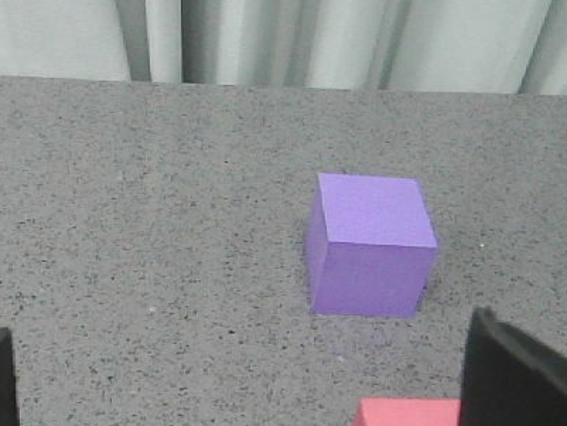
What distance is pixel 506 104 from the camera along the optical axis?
628 mm

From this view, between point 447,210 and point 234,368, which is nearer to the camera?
point 234,368

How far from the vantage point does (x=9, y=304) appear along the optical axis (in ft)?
1.289

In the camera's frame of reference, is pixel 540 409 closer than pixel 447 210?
Yes

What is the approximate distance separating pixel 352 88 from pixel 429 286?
9.66 inches

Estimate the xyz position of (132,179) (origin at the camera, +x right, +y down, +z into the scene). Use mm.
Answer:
(-108, -24, 490)

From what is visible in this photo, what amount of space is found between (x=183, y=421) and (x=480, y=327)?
0.909ft

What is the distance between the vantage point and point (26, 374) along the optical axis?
14.17 inches

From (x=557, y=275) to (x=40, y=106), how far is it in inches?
15.75

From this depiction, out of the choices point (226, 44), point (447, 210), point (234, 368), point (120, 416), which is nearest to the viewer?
point (120, 416)

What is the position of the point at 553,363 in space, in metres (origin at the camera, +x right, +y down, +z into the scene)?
(0.033, 0.019, 0.090)

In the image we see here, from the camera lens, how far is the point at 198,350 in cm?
38.6

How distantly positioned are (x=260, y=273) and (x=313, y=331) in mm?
53

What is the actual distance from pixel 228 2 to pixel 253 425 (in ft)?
1.193

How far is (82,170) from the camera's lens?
0.492m

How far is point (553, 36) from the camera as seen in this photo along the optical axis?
0.632 meters

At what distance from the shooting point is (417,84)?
2.125 ft

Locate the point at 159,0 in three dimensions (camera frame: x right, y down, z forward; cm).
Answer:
(-10.1, -17.3, 55.9)

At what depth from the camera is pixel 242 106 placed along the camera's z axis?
0.578 meters

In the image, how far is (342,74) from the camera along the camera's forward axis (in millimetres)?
619

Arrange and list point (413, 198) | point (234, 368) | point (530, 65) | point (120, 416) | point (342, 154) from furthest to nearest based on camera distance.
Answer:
point (530, 65), point (342, 154), point (413, 198), point (234, 368), point (120, 416)

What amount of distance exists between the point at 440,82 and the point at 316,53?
118 mm
